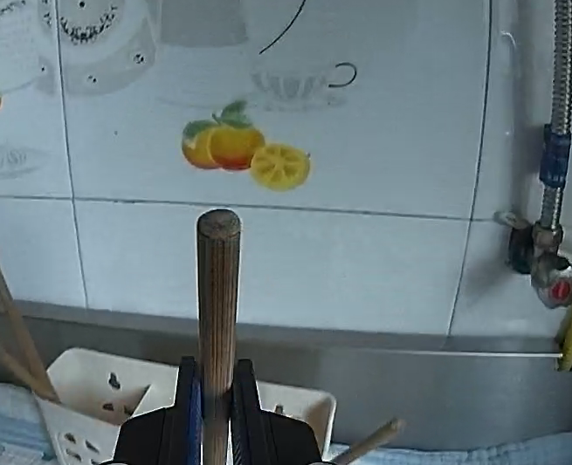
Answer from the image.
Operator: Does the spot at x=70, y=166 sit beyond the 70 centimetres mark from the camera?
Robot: no
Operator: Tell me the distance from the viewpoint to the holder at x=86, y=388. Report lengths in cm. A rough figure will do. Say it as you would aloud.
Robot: thirty-seven centimetres
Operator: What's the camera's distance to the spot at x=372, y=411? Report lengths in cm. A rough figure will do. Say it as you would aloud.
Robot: forty-six centimetres
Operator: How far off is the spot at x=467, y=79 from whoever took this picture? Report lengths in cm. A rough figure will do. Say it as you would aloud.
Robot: thirty-seven centimetres
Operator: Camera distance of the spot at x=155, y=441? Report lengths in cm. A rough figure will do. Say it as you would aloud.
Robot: nine centimetres
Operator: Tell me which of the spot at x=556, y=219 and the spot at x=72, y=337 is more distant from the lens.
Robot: the spot at x=72, y=337
